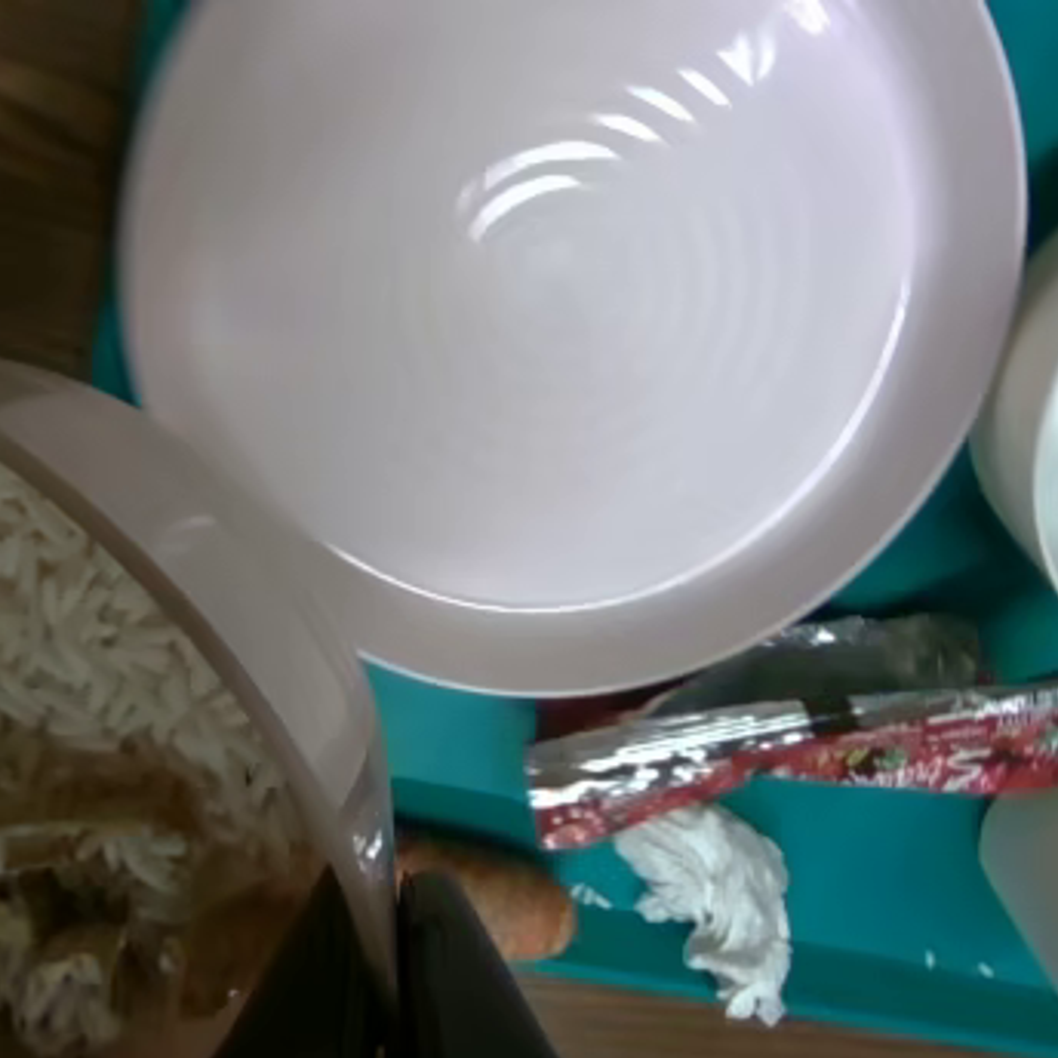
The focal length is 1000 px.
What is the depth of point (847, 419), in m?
0.232
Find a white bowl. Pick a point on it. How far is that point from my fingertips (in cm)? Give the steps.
Where the fingertips would meet: pixel (381, 910), depth ≈ 9.5 cm
White bowl: pixel (576, 256), depth ≈ 21.6 cm
Forward = object depth − fingertip depth = 21.6 − 9.5 = 12.1 cm
Right of the fingertips ≈ 4.1 cm
Down from the fingertips ≈ -9.9 cm
Total distance = √(forward² + right² + down²) = √(12.1² + 4.1² + (-9.9)²) = 16.2 cm
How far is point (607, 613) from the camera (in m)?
0.248
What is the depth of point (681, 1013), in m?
0.318
